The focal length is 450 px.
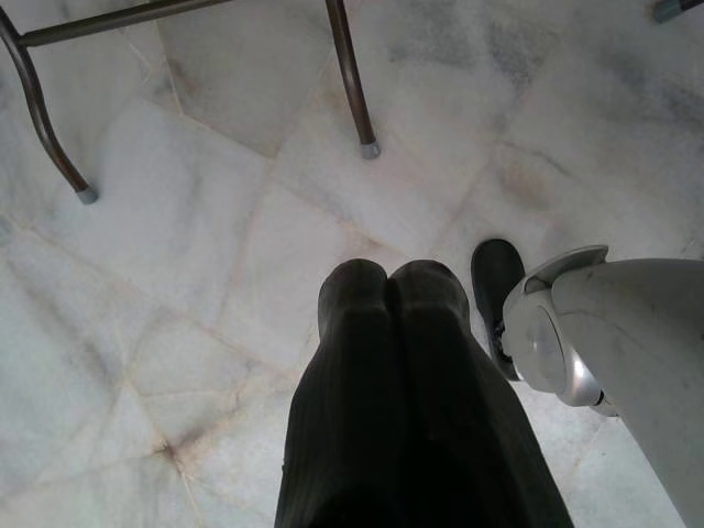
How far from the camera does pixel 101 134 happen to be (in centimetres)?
71.7

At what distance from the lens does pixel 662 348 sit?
17.0cm

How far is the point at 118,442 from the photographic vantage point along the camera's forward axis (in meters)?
0.749

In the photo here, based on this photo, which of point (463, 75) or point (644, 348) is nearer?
point (644, 348)

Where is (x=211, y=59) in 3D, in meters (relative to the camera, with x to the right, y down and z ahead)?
(-0.217, -0.303, 0.679)

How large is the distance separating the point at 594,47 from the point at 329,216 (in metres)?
0.414

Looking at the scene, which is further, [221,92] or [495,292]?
[221,92]

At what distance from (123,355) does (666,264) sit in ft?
2.472

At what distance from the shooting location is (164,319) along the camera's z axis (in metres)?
0.715

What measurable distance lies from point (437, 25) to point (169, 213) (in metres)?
0.475

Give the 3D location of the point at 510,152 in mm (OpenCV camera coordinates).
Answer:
(207, -149, 615)

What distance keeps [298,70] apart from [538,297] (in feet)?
1.658

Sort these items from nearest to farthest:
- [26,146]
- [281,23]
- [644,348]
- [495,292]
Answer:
[644,348] < [495,292] < [281,23] < [26,146]

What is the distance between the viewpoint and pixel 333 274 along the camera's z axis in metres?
0.098

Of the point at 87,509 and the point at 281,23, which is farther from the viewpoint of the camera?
the point at 87,509

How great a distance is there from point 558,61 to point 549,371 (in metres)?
0.475

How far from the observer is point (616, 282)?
0.217 meters

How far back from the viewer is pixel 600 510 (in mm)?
631

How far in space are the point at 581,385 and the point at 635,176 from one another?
1.449ft

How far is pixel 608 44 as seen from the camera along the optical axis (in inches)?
23.33

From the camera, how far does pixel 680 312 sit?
171 mm

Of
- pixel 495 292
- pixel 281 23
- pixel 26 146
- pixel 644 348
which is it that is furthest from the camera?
pixel 26 146

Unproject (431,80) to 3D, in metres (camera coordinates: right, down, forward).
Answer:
(0.103, -0.251, 0.628)
